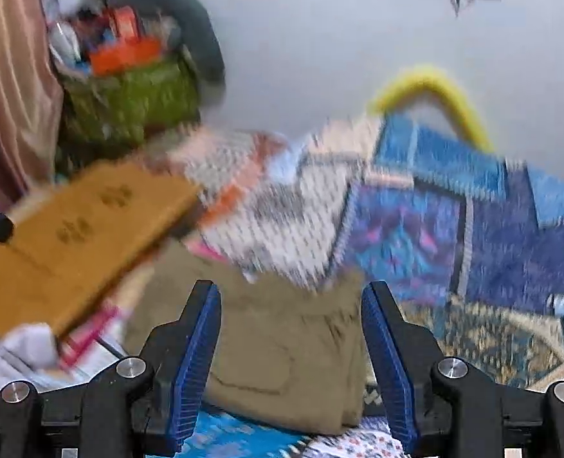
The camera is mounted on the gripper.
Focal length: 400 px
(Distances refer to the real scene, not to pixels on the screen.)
The direct distance between the spot at pixel [333, 381] and the spot at pixel [419, 235] works out to 32.2cm.
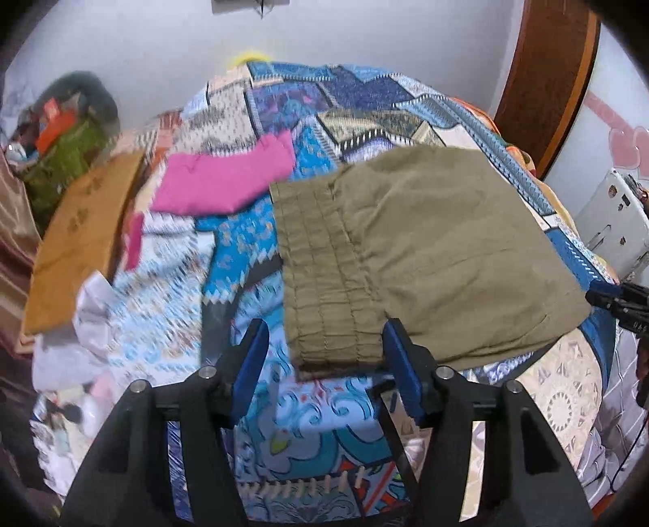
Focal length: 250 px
The direct distance between the spot at pixel [147, 380] and the spot at pixel [265, 288] works out to 15.7cm.
